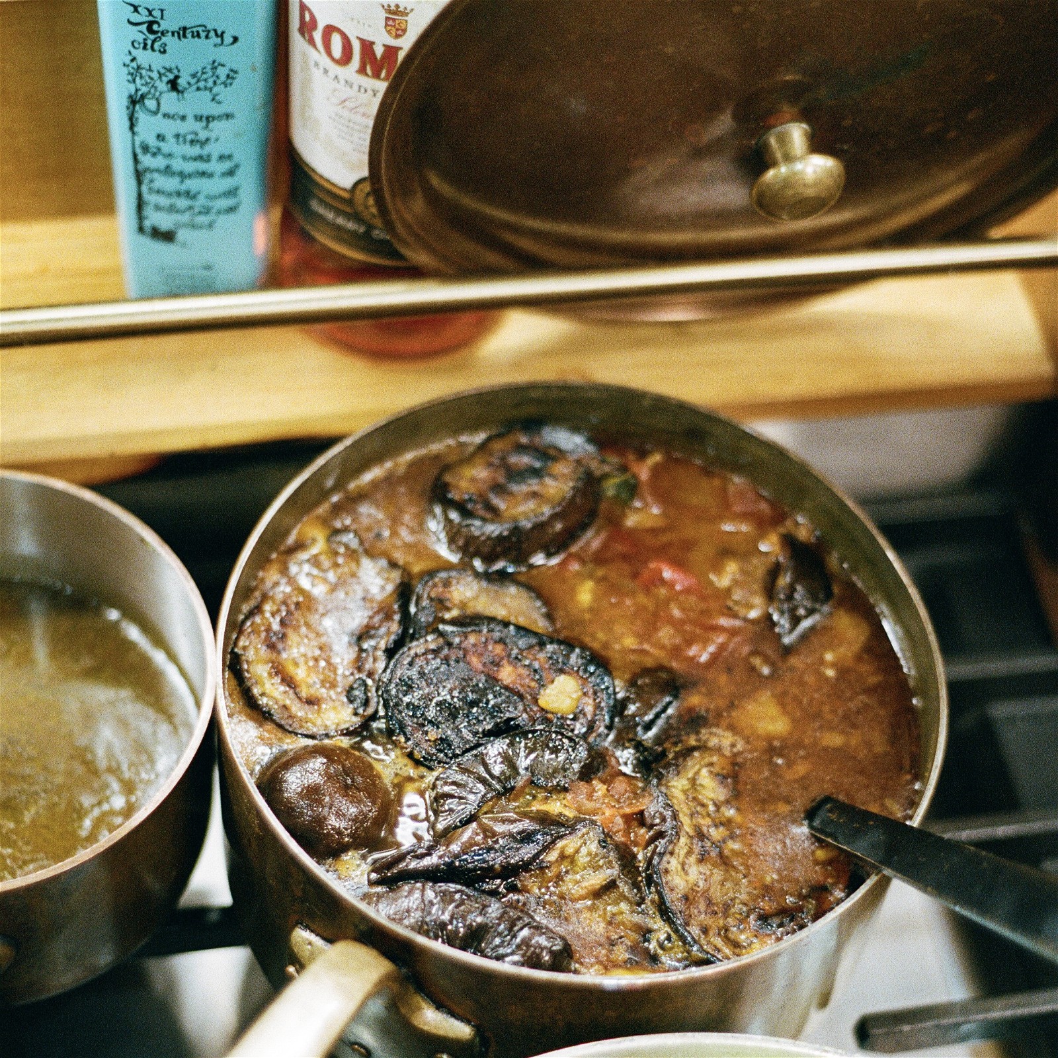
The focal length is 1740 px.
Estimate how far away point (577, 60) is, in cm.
58.8
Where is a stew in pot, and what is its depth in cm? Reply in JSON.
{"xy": [571, 703], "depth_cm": 60.8}
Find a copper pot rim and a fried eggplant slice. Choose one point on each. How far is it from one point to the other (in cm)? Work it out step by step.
Copper pot rim: pixel (479, 959), depth: about 50.8 cm
Fried eggplant slice: pixel (491, 688), depth: about 60.5 cm
Difference in the image plane: about 7.0 cm
Depth difference = 60.5 - 50.8 = 9.7 cm
Distance = sqrt(difference in the image plane^2 + depth difference^2) = sqrt(7.0^2 + 9.7^2) = 12.0 cm
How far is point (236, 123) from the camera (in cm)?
62.7
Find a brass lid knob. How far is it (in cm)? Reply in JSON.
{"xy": [796, 176], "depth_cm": 59.5}
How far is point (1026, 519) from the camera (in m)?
0.826
